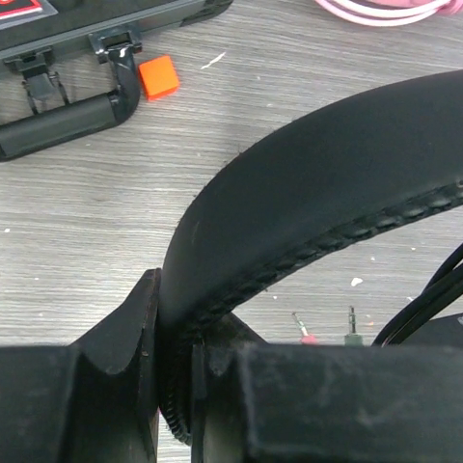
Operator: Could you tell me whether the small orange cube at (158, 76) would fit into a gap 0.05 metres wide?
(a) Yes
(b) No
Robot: a
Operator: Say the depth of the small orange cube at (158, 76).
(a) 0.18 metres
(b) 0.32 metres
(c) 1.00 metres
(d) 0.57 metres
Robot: b
